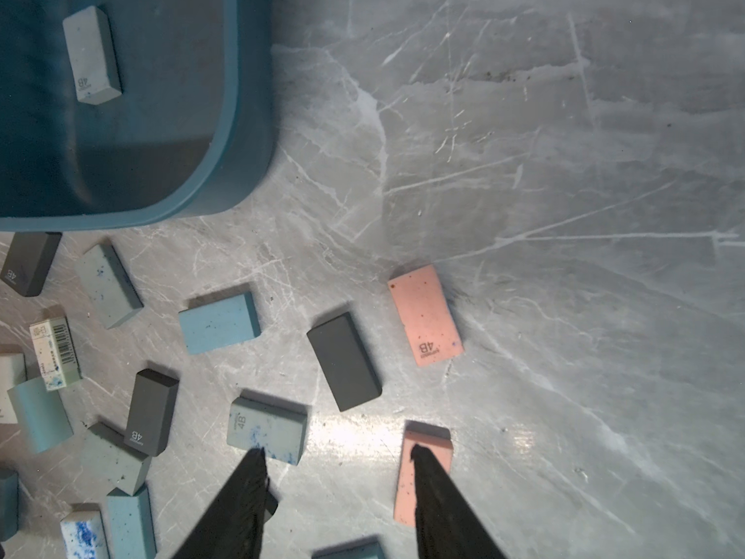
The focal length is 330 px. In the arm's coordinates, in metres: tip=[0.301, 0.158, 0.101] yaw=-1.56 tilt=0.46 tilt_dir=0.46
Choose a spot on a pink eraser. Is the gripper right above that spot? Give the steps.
Pink eraser: pixel (420, 303)
Spot straight below the gripper: (373, 374)
Gap right in the picture ≈ 0.022 m
Gap up in the picture ≈ 0.037 m
Picture right, in the arm's axes = (cos(yaw), sin(yaw)) = (cos(-1.56), sin(-1.56)) = (0.011, -1.000)
Picture up, in the arm's axes = (-sin(yaw), cos(yaw)) = (1.000, 0.011)
Move = gap right * picture right + gap up * picture up = 0.022 * (0.011, -1.000) + 0.037 * (1.000, 0.011) = (0.037, -0.022) m
Goal = tip + move = (0.301, 0.158) + (0.037, -0.022) = (0.338, 0.136) m
Length of the move = sqrt(0.037^2 + (-0.022)^2) = 0.043 m
Lined up (within 0.02 m)? 0.043 >= 0.02, so no
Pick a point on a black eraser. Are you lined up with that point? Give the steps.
Black eraser: pixel (341, 356)
Spot straight below the gripper: (373, 374)
Gap right in the picture ≈ -0.018 m
Gap up in the picture ≈ 0.008 m
Picture right, in the arm's axes = (cos(yaw), sin(yaw)) = (cos(-1.56), sin(-1.56)) = (0.011, -1.000)
Picture up, in the arm's axes = (-sin(yaw), cos(yaw)) = (1.000, 0.011)
Move = gap right * picture right + gap up * picture up = -0.018 * (0.011, -1.000) + 0.008 * (1.000, 0.011) = (0.008, 0.018) m
Goal = tip + move = (0.301, 0.158) + (0.008, 0.018) = (0.309, 0.176) m
Length of the move = sqrt(0.008^2 + 0.018^2) = 0.01970 m
Lined up (within 0.02 m)? 0.01970 < 0.02, so yes
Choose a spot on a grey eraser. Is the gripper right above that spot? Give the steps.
Grey eraser: pixel (87, 32)
Spot straight below the gripper: (373, 374)
Gap right in the picture ≈ -0.167 m
Gap up in the picture ≈ 0.177 m
Picture right, in the arm's axes = (cos(yaw), sin(yaw)) = (cos(-1.56), sin(-1.56)) = (0.011, -1.000)
Picture up, in the arm's axes = (-sin(yaw), cos(yaw)) = (1.000, 0.011)
Move = gap right * picture right + gap up * picture up = -0.167 * (0.011, -1.000) + 0.177 * (1.000, 0.011) = (0.175, 0.169) m
Goal = tip + move = (0.301, 0.158) + (0.175, 0.169) = (0.476, 0.327) m
Length of the move = sqrt(0.175^2 + 0.169^2) = 0.243 m
Lined up (within 0.02 m)? 0.243 >= 0.02, so no
